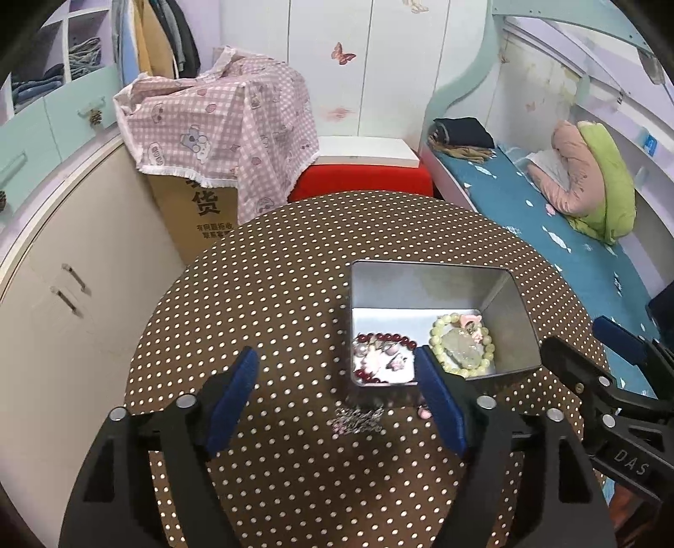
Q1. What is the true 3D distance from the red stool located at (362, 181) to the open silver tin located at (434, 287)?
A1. 110.6cm.

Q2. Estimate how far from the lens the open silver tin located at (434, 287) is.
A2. 22.0cm.

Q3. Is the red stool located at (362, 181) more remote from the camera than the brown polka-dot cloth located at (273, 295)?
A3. Yep.

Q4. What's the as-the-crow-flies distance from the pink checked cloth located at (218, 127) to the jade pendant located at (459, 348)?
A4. 75.5cm.

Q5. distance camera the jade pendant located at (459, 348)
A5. 21.7cm.

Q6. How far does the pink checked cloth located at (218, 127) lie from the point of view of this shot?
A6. 57.6cm.

